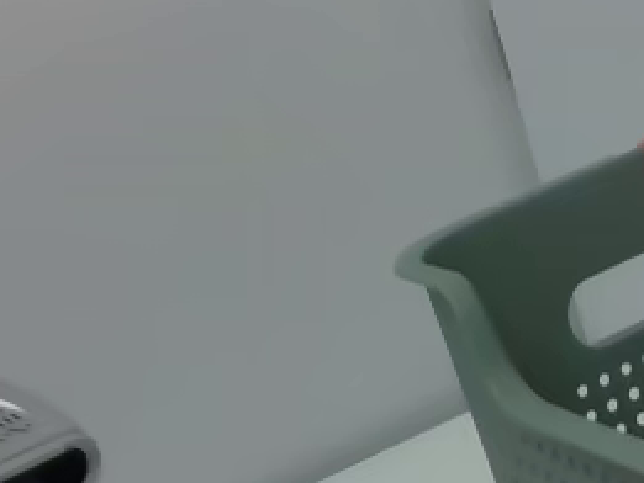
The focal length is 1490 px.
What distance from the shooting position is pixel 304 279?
35.54 inches

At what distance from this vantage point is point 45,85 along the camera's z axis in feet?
2.763

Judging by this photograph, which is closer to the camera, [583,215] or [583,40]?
[583,215]

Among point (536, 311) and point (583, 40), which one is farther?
point (583, 40)

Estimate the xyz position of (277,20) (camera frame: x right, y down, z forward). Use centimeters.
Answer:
(-2.5, -12.8, 87.7)

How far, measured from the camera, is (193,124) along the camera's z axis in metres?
0.870

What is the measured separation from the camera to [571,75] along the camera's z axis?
2.825ft

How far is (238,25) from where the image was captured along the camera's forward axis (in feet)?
2.855

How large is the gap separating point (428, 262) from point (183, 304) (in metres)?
0.405

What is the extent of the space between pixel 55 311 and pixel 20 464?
41.4 cm

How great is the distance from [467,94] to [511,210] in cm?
40.4

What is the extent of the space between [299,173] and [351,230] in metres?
0.048

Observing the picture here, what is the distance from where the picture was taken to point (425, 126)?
36.01 inches

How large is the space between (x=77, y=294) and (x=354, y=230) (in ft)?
0.556

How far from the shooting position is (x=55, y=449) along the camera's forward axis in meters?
0.459

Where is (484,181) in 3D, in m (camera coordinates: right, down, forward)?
(0.102, -0.038, 0.932)

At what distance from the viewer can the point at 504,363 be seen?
43.5 centimetres

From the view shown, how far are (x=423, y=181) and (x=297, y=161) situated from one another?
0.082 m

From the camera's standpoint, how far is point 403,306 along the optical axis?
3.034ft

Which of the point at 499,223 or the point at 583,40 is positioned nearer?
the point at 499,223

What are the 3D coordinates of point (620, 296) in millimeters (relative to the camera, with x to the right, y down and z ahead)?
(182, 34, 902)
